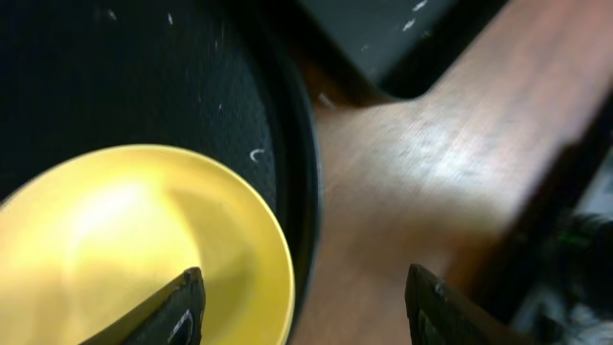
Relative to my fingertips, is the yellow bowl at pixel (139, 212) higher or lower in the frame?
In the frame, the yellow bowl at pixel (139, 212) appears higher than the fingertips.
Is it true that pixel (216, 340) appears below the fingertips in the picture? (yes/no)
Yes.
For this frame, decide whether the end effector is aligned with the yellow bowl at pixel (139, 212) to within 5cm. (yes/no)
no
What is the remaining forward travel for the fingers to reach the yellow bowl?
The yellow bowl is 5.9cm ahead.
